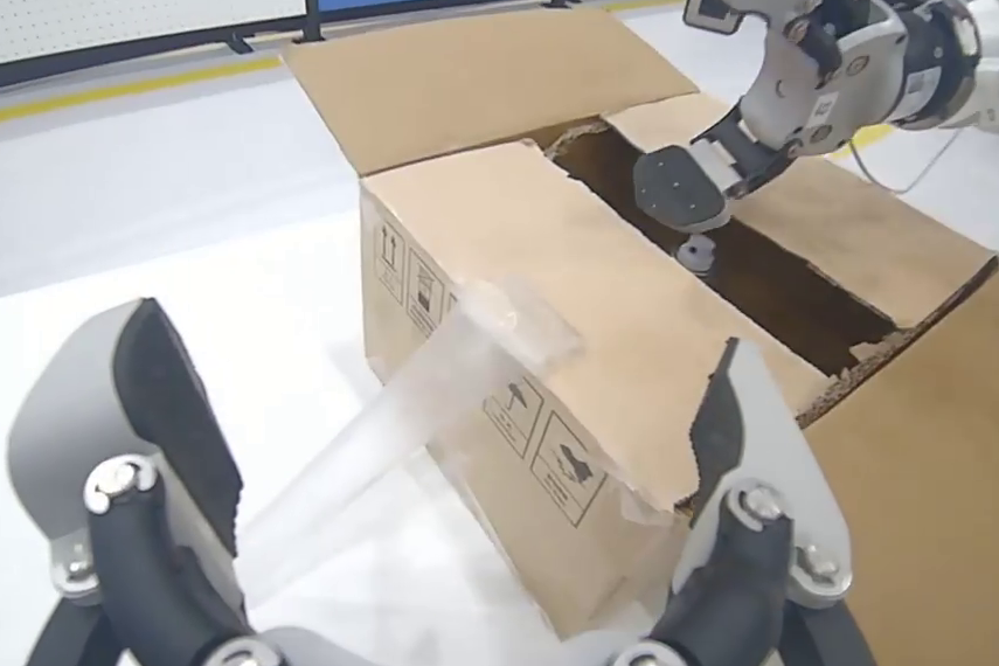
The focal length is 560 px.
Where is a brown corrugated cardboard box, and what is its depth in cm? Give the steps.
Pixel: (495, 138)
Edges: (557, 627), (835, 167)
Apparent span = √((835 − 557)² + (627 − 167)²) = 537 px
Actual span ≈ 32.2 cm
Distance = focal length × actual span ÷ apparent span = 560 × 32.2 ÷ 537 = 33.6 cm
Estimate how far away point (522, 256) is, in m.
0.28
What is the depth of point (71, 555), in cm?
7.5
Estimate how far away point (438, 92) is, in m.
0.37
